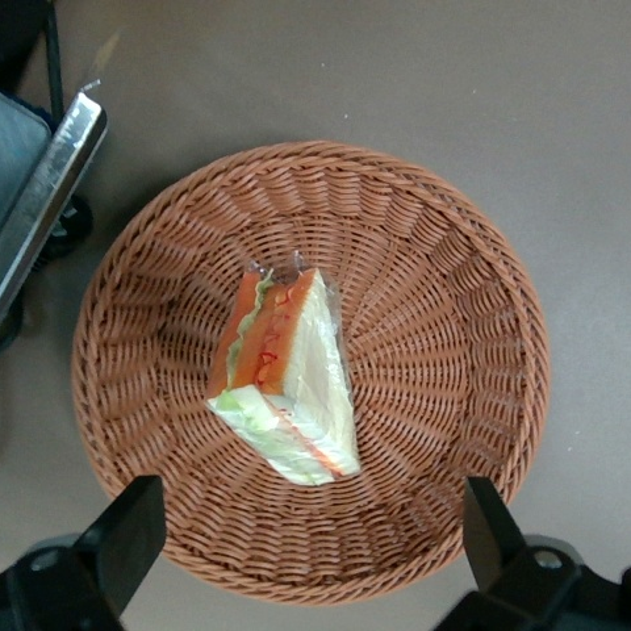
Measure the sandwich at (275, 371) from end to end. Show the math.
Real size ≈ 13.8 cm
Edges: (264, 269), (288, 479)
Size in pixels = √((288 − 264)² + (479 − 269)²) = 211 px
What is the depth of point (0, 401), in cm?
36.0
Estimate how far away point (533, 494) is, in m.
0.389
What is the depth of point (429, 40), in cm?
33.7
